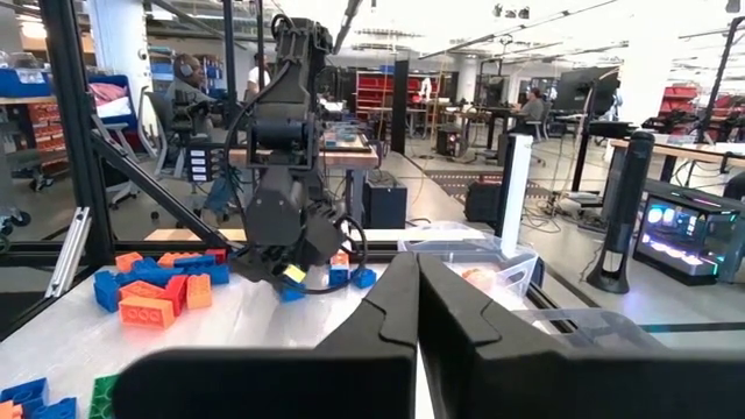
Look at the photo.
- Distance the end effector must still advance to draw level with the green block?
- Measured along the approach axis, the fingertips are short of the green block by 16.6 cm.
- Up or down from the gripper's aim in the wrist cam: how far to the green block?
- In the gripper frame, the vertical correction needed to align with the green block is 23.0 cm down.
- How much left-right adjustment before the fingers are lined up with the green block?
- The off-center distance of the green block from the gripper centerline is 26.2 cm left.
